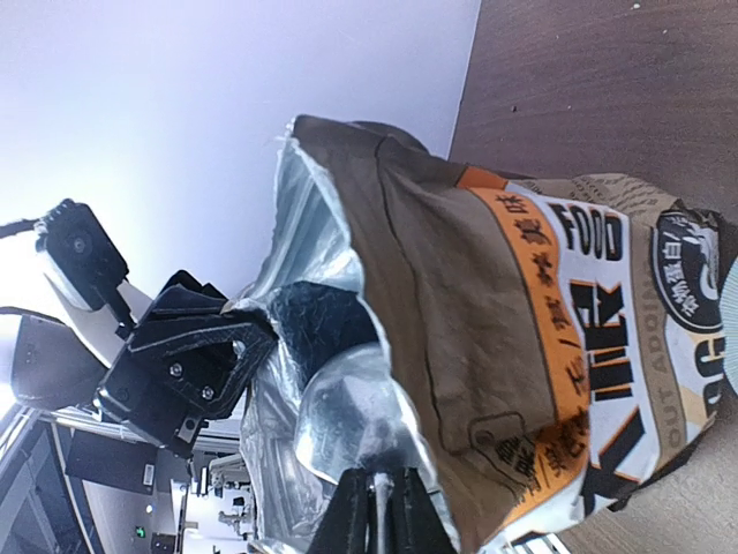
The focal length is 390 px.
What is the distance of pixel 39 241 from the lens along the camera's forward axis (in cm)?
13.6

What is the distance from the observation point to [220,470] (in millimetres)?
1210

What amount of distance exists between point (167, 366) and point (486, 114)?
53.9 centimetres

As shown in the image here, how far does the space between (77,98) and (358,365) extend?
713mm

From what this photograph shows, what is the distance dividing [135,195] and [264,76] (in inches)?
11.70

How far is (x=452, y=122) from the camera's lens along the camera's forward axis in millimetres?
686

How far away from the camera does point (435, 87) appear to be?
0.66m

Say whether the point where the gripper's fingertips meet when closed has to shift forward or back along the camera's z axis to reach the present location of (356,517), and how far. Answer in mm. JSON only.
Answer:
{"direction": "back", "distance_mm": 23}

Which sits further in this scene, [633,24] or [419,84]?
[419,84]

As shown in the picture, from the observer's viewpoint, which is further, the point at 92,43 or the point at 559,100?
the point at 92,43

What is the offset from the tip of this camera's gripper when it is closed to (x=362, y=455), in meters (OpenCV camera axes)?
(-0.005, -0.006, 0.005)

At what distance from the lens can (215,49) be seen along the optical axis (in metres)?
0.54

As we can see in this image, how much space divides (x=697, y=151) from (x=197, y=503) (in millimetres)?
4593

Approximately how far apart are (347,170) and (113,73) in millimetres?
658

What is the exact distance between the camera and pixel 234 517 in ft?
10.26

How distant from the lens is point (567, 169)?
0.37 meters

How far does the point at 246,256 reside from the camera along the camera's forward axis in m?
0.66

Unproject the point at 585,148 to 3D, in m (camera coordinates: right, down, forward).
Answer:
(0.217, -0.130, 0.350)

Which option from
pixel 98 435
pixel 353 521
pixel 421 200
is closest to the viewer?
pixel 353 521

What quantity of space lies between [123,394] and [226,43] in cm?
60.0

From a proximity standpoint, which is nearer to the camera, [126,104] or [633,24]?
[633,24]

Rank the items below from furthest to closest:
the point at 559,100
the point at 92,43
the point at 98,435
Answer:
the point at 98,435 > the point at 92,43 > the point at 559,100

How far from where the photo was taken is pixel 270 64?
575 millimetres

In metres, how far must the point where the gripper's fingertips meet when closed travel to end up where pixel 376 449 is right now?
0.01

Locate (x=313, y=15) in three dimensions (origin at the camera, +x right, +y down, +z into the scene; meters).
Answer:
(-0.106, -0.445, 0.567)

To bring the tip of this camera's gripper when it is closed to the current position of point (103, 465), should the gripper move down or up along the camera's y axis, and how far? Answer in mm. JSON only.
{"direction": "down", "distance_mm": 390}

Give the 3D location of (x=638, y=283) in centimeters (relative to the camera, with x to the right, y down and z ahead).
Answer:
(12.0, 0.4, 15.1)
